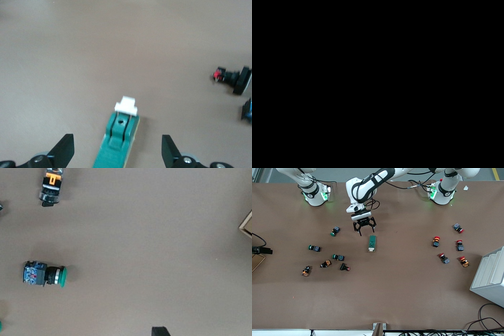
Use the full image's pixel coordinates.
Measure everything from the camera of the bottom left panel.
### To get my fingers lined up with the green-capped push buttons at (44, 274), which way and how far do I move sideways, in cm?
6.6 cm left or so.

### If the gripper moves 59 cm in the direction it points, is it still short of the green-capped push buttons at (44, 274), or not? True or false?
false

